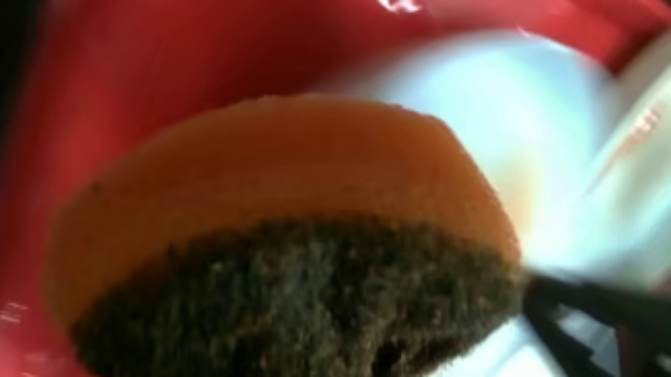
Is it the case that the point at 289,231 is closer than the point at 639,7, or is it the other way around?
the point at 289,231

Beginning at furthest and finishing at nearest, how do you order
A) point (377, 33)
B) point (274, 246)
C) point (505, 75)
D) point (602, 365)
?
point (602, 365) > point (505, 75) > point (377, 33) > point (274, 246)

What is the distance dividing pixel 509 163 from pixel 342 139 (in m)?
0.177

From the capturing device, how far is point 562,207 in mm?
269

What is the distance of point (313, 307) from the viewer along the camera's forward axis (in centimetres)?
6.7

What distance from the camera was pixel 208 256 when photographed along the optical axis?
6.4 cm

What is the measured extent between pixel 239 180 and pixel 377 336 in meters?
0.022

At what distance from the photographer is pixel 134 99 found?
0.526 feet

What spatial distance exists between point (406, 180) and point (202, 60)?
0.349 feet

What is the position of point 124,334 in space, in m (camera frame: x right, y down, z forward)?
(-0.022, 0.015, 0.068)

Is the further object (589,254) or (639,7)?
(589,254)

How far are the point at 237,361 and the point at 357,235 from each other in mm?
17

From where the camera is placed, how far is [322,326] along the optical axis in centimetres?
6.7

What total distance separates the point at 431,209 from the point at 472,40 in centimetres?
15.9

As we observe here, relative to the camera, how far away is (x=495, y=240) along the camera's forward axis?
0.078 metres

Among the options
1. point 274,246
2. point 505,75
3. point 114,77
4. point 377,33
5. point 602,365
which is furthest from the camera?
point 602,365

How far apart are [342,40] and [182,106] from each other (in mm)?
50

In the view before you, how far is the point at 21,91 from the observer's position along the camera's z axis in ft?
0.467

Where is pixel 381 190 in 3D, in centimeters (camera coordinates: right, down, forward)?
(0.5, 0.0, 7.1)

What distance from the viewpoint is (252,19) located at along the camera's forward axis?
0.169 metres

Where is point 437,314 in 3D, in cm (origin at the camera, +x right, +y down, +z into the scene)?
(1.1, 1.4, 7.5)

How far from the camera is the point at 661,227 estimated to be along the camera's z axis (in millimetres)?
342
